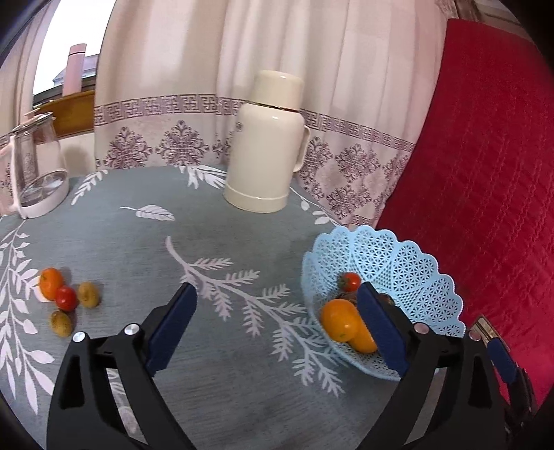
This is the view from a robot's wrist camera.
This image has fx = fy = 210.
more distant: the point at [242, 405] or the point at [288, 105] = The point at [288, 105]
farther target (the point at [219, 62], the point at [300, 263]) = The point at [219, 62]
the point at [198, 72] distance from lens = 0.39 m
